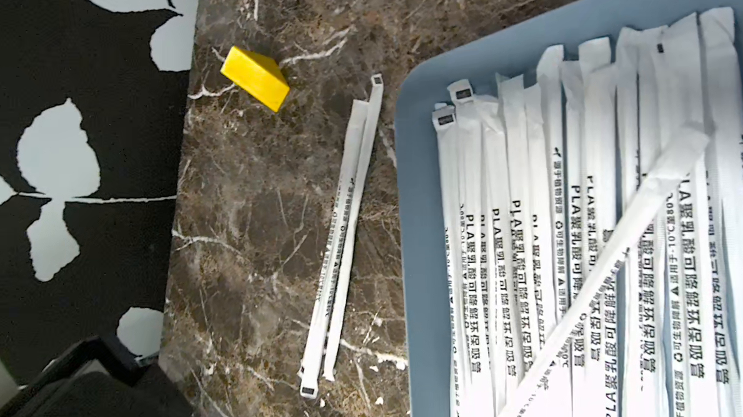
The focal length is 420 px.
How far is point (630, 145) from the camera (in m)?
0.212
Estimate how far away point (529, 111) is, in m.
0.241
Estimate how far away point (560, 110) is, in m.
0.232
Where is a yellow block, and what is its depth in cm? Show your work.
Pixel: (253, 70)
Opposite edges: (228, 53), (286, 95)
Size in pixels = sqrt((286 - 228)**2 + (95 - 53)**2) = 72 px
Real size ~ 6.4 cm
Depth = focal length * real size / size in pixels = 420 * 6.4 / 72 = 37.3 cm
